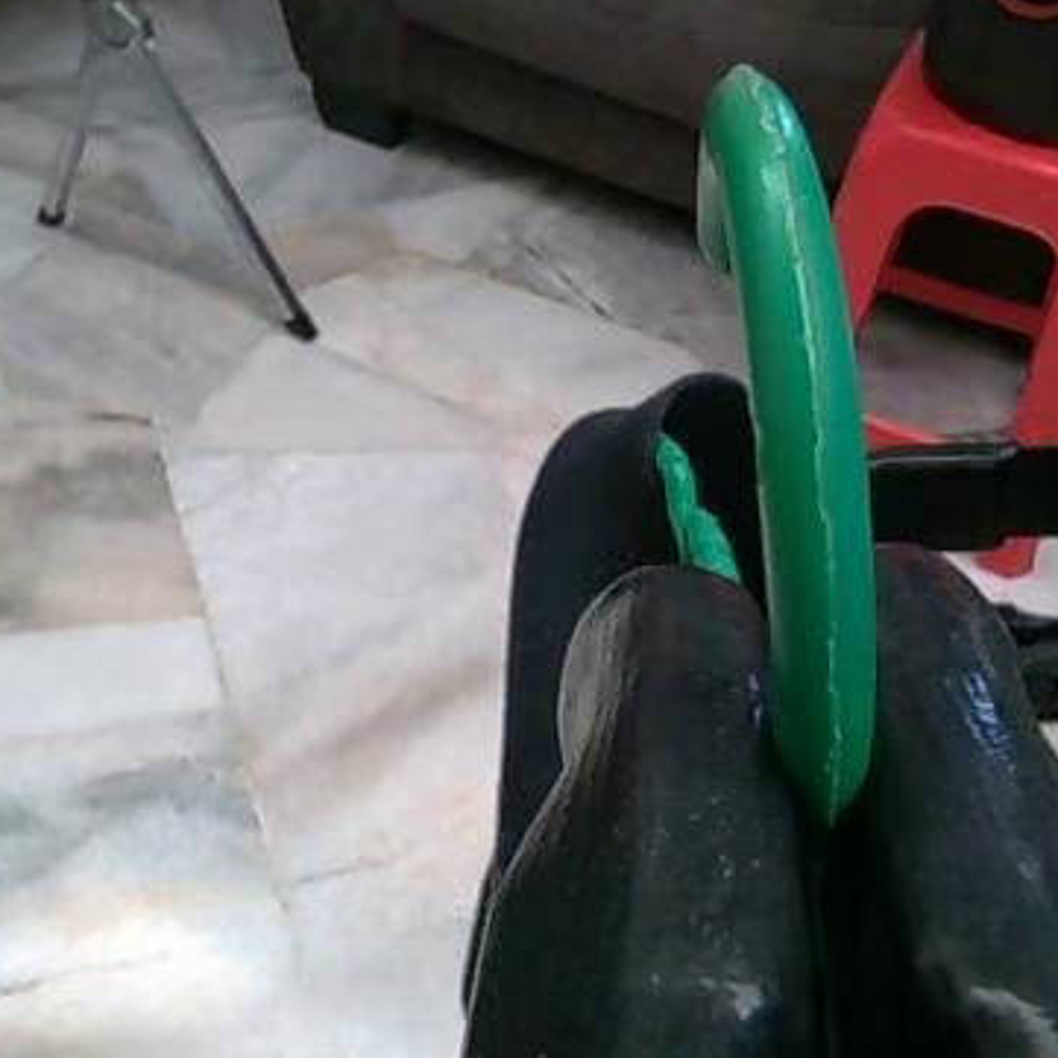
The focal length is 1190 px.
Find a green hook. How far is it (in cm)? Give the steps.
Location: (763, 221)
Edges: (743, 67), (849, 804)
Size in pixels = √((849 - 743)² + (804 - 67)²) = 745 px
Physical size ≈ 4.5 cm
Distance from the camera = focal length · physical size / size in pixels = 1190 · 4.5 / 745 = 7.2 cm
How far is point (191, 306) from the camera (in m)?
1.426
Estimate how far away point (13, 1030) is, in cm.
85.0
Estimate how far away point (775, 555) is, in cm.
6.3
